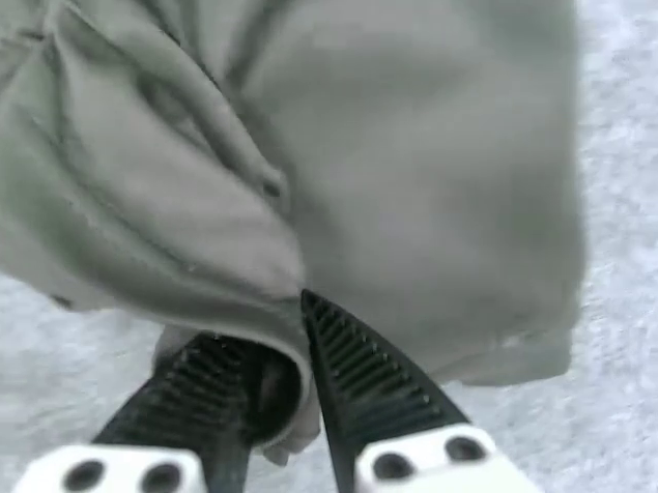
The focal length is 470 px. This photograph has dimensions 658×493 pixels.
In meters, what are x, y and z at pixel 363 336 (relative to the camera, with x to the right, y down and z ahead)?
(0.008, 0.021, 0.111)

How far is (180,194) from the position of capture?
0.124m

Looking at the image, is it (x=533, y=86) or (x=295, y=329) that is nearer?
(x=295, y=329)

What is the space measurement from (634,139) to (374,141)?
0.087m

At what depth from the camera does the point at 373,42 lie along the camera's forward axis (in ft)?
0.428

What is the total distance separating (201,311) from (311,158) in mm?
54

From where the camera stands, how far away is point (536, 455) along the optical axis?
0.223 metres

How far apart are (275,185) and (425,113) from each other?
5.0 centimetres

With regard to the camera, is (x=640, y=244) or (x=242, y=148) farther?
(x=640, y=244)

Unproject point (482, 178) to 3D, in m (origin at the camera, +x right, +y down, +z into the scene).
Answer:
(0.049, -0.022, 0.150)

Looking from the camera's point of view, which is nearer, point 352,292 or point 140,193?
point 140,193

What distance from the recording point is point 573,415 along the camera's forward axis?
0.214 meters

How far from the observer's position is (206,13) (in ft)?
0.397

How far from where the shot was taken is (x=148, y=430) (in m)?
0.082

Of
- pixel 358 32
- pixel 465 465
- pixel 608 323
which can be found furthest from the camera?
pixel 608 323

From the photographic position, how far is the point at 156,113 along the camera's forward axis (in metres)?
0.124

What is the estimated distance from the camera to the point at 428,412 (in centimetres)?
8.8

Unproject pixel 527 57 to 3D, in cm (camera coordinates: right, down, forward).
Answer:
(5.9, -5.6, 13.9)

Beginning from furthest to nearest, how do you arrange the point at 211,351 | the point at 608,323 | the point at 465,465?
1. the point at 608,323
2. the point at 211,351
3. the point at 465,465

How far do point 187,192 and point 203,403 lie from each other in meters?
0.058

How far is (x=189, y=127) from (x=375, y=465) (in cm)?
9.7

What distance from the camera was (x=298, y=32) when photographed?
0.416ft

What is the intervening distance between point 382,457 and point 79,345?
131mm
